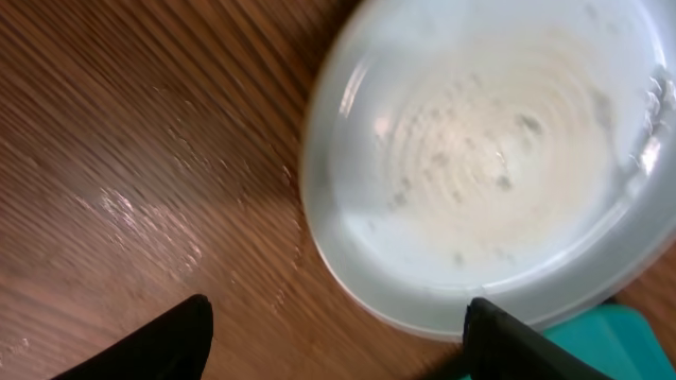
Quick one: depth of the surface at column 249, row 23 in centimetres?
13.2 cm.
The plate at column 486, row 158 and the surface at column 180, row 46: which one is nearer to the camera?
The surface at column 180, row 46.
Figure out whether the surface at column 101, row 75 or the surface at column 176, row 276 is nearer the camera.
The surface at column 101, row 75.
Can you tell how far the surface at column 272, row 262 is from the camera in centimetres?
17.7 cm.
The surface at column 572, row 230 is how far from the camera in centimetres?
18.7 cm.
